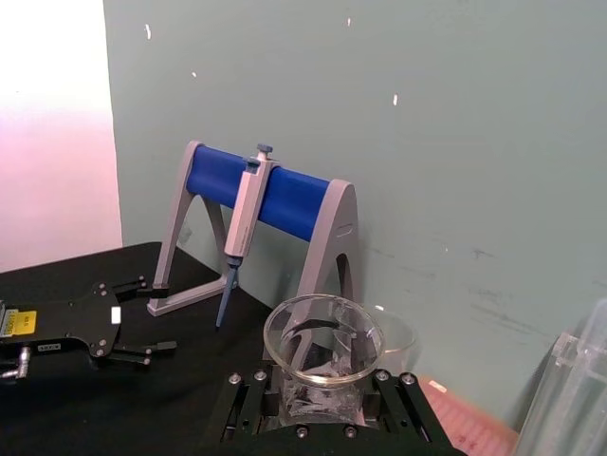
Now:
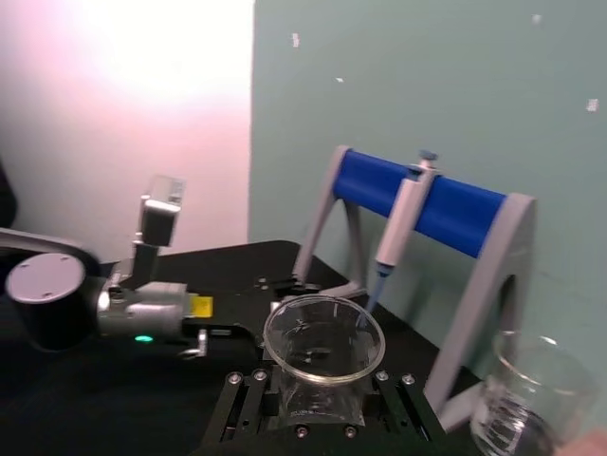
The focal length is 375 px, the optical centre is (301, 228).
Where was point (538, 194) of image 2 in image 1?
[365, 179]
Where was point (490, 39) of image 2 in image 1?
[316, 38]
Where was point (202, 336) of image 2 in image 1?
[23, 355]
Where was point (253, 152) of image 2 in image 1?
[118, 151]
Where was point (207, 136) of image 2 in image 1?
[60, 135]
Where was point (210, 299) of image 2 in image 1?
[33, 314]
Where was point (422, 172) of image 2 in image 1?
[259, 164]
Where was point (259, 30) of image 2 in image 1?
[110, 20]
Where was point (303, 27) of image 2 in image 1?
[155, 18]
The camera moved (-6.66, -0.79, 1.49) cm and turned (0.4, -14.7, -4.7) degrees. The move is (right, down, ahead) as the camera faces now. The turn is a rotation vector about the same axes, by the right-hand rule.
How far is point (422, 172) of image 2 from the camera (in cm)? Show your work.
Match in image 1: (259, 164)
Lens distortion: small
Without the rotation = (259, 164) rotated by (-0.4, 14.7, 4.7) degrees = (361, 167)
Shift in x = 361 - 422 = -61 px
Pixels from centre = 361 - 301 = 60 px
Depth = (focal length × move right - pixels from centre × move ahead) / shift = (375 × (-6.66) - 60 × 1.49) / (-61) = (-2497.5 - 89.4) / (-61) = -2586.9 / (-61) = 42.4 cm
